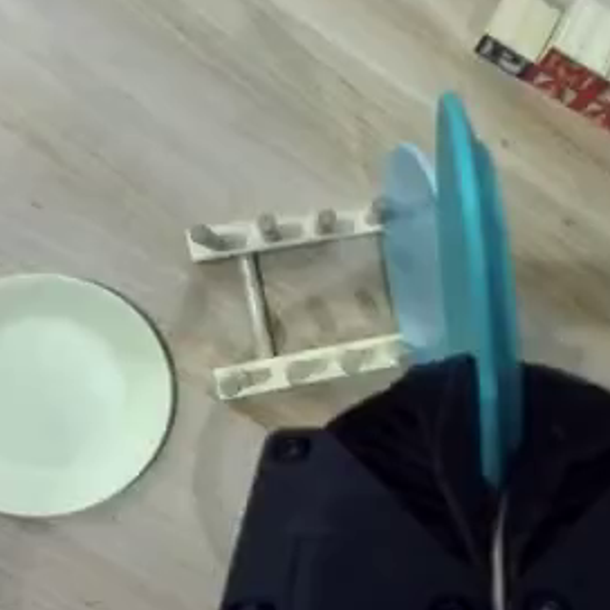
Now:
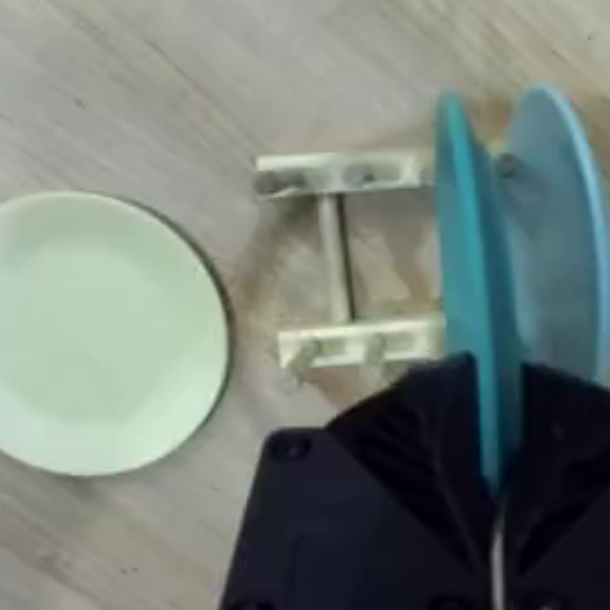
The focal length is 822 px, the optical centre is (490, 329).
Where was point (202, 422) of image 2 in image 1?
[153, 458]
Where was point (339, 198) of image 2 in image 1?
[255, 258]
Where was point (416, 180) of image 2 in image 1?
[316, 236]
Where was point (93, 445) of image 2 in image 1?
[58, 487]
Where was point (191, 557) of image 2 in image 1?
[150, 581]
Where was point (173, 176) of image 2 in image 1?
[116, 254]
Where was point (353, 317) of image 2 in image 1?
[275, 353]
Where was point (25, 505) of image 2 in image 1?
out of view
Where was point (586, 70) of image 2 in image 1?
hidden
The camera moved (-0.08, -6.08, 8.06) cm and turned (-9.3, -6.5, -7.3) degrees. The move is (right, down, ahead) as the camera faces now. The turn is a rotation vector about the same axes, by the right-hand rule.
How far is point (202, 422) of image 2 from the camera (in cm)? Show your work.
Same point in image 1: (153, 458)
Lens distortion: small
Corrected for the turn = (153, 458) rotated by (9.3, 6.5, 7.3) degrees = (255, 285)
Shift in y = 285 - 422 = -137 px
Pixels from centre = 285 - 329 = -44 px
Depth = (focal length * move down - pixels from centre * move ahead) / shift = (822 * (-6.08) - (-44) * 8.06) / (-137) = (-4997.76 - (-354.64)) / (-137) = -4643.12 / (-137) = 33.9 cm
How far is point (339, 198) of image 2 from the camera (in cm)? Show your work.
Same point in image 1: (255, 258)
Lens distortion: small
Corrected for the turn = (255, 258) rotated by (9.3, 6.5, 7.3) degrees = (367, 100)
Shift in y = 100 - 198 = -98 px
Pixels from centre = 100 - 329 = -229 px
Depth = (focal length * move down - pixels from centre * move ahead) / shift = (822 * (-6.08) - (-229) * 8.06) / (-98) = (-4997.76 - (-1845.74)) / (-98) = -3152.02 / (-98) = 32.2 cm
